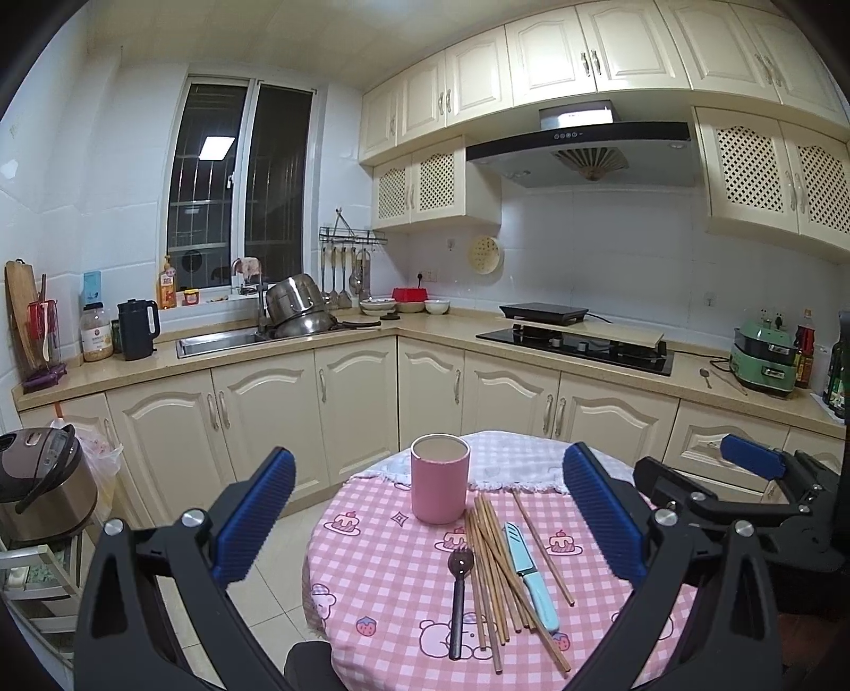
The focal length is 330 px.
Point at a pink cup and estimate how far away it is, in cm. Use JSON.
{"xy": [432, 476], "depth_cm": 40.2}
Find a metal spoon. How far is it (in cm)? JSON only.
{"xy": [461, 559], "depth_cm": 34.7}
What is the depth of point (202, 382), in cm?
93.2
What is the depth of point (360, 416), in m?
1.47
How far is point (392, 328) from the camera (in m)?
1.50
